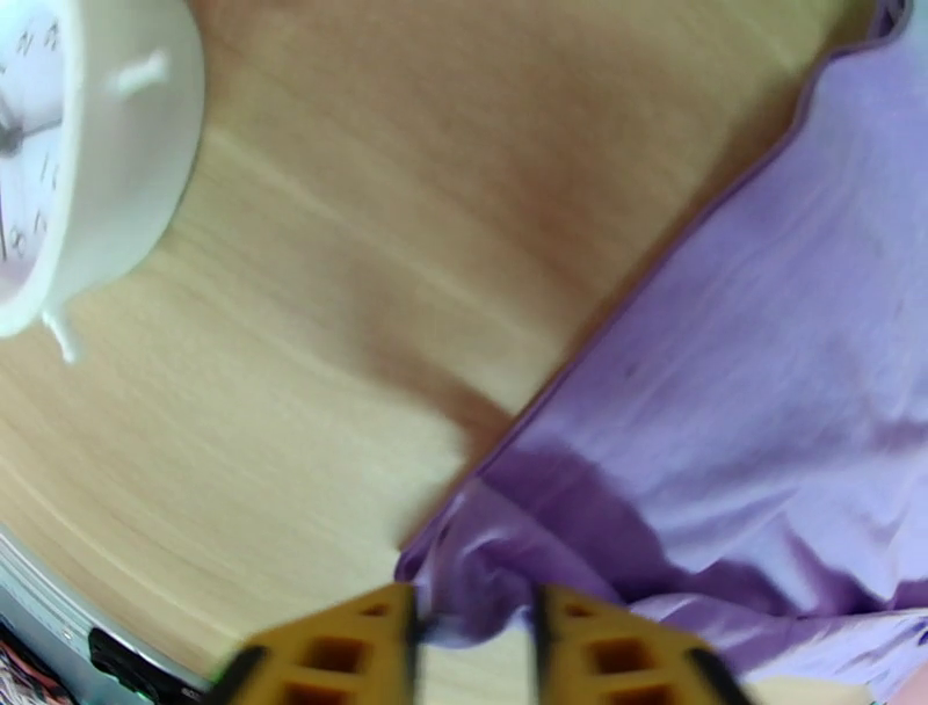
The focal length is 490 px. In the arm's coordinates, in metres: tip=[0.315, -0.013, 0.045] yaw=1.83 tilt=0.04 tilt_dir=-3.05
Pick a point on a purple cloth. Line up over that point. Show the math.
Purple cloth: at (719, 471)
Spot straight below the gripper: (479, 519)
Gap right in the picture ≈ 0.065 m
Gap up in the picture ≈ 0.006 m
Picture right, in the arm's axes = (cos(yaw), sin(yaw)) = (cos(1.83), sin(1.83)) = (-0.256, 0.967)
Picture up, in the arm's axes = (-sin(yaw), cos(yaw)) = (-0.967, -0.256)
Move = gap right × picture right + gap up × picture up = 0.065 × (-0.256, 0.967) + 0.006 × (-0.967, -0.256) = (-0.022, 0.061) m
New position = tip + move = (0.315, -0.013) + (-0.022, 0.061) = (0.293, 0.048) m
Distance to move = √((-0.022)² + 0.061²) = 0.065 m
Already lined up (within 0.02 m)? 0.065 ≥ 0.02, so no
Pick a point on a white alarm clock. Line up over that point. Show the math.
White alarm clock: at (92, 174)
Spot straight below the gripper: (479, 519)
Gap right in the picture ≈ -0.067 m
Gap up in the picture ≈ 0.086 m
Picture right, in the arm's axes = (cos(yaw), sin(yaw)) = (cos(1.83), sin(1.83)) = (-0.256, 0.967)
Picture up, in the arm's axes = (-sin(yaw), cos(yaw)) = (-0.967, -0.256)
Move = gap right × picture right + gap up × picture up = -0.067 × (-0.256, 0.967) + 0.086 × (-0.967, -0.256) = (-0.066, -0.087) m
New position = tip + move = (0.315, -0.013) + (-0.066, -0.087) = (0.249, -0.100) m
Distance to move = √((-0.066)² + (-0.087)²) = 0.109 m
Already lined up (within 0.02 m)? 0.109 ≥ 0.02, so no
